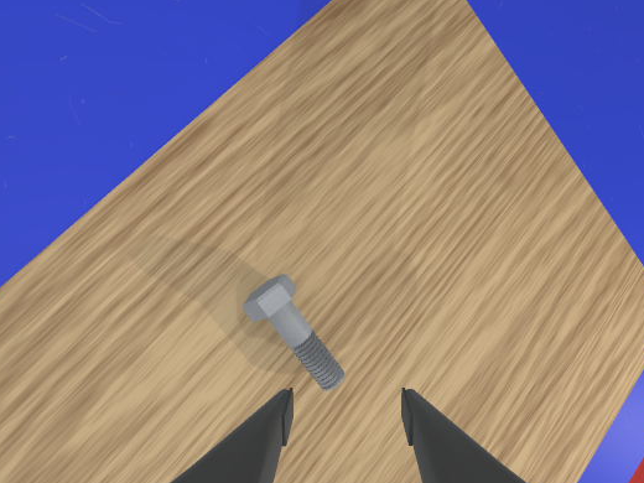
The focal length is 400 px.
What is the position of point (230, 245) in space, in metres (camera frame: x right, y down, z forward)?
(-0.048, 0.003, 0.215)

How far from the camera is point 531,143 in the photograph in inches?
11.11

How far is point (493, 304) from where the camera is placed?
27.0 centimetres

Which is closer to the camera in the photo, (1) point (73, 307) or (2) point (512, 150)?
(1) point (73, 307)

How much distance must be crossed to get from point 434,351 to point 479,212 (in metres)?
0.099

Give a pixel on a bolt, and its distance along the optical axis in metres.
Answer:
[294, 328], 0.204 metres

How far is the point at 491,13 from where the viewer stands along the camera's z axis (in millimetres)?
272

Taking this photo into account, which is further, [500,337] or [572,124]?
[572,124]

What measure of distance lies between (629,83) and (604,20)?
0.179 ft

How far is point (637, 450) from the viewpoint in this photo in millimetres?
319

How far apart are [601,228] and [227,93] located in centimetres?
29.6

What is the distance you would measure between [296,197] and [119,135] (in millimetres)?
91

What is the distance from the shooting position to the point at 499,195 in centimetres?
27.3

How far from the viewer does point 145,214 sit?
0.664 feet

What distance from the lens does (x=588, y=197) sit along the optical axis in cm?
30.1

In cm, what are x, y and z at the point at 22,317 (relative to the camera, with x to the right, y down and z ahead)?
(-13.4, 3.5, 18.6)

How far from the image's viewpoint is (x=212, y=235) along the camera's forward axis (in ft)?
0.696
